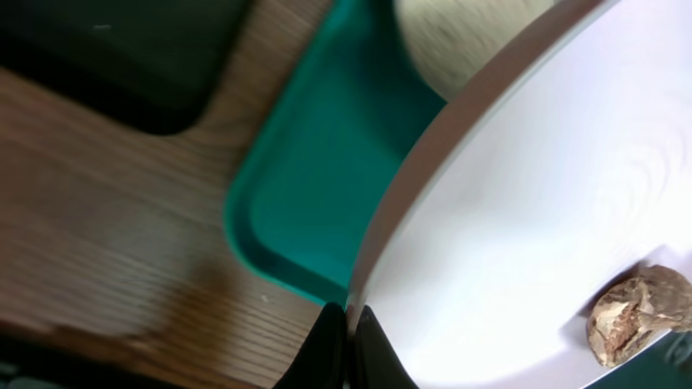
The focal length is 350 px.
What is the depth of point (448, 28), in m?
0.213
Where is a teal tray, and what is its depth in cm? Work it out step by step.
Location: (357, 108)
Endpoints: (270, 279), (396, 27)
Apparent size = √((396 - 270)² + (279 - 27)²) = 282 px
Actual size ≈ 18.3 cm
Depth = focal length × actual size / apparent size = 350 × 18.3 / 282 = 22.7 cm
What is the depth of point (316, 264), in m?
0.252
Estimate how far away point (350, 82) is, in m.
0.221
